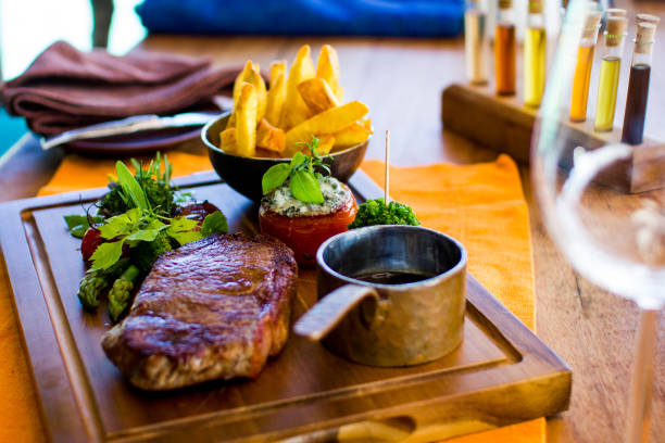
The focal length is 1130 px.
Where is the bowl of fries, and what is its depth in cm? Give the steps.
Location: (288, 123)
Opposite edges: (208, 151), (358, 101)
Size in the image = √((358 − 208)² + (151 − 101)²) = 158 px
Actual size ≈ 13.3 cm
Distance from the camera = focal length × actual size ÷ size in the image = 1130 × 13.3 ÷ 158 = 95.1 cm
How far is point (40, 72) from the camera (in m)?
1.230
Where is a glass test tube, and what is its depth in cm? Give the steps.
Location: (639, 85)
Opposite edges: (631, 143), (647, 22)
Size in the image = √((647 − 631)² + (143 − 22)²) = 122 px
Actual size ≈ 10.6 cm
Distance from the camera = focal length × actual size ÷ size in the image = 1130 × 10.6 ÷ 122 = 98.2 cm
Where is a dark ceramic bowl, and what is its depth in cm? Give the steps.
Location: (255, 167)
Opposite edges: (210, 159), (358, 167)
Size in the image = √((358 − 210)² + (167 − 159)²) = 148 px
Actual size ≈ 12.5 cm
Distance from the camera = focal length × actual size ÷ size in the image = 1130 × 12.5 ÷ 148 = 95.4 cm
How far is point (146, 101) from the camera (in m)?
1.242
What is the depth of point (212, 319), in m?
0.741
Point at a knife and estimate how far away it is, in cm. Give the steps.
Location: (129, 127)
Opposite edges: (40, 140), (218, 114)
Size in the image = √((218 − 40)² + (140 − 114)²) = 180 px
Actual size ≈ 18.9 cm
Distance from the camera = focal length × actual size ÷ size in the image = 1130 × 18.9 ÷ 180 = 118.7 cm
